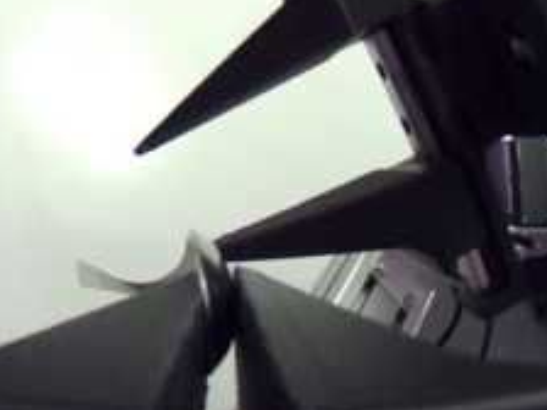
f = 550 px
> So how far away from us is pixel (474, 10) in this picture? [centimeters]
Somewhere near 14.6 centimeters.
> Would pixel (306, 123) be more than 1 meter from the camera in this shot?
Nope
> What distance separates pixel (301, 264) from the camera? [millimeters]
Estimated at 427 millimeters.
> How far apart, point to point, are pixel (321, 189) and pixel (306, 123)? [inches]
Looks like 2.3 inches.
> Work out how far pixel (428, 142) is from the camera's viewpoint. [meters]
The camera is 0.176 meters from pixel (428, 142).
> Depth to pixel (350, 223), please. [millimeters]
Around 166 millimeters.
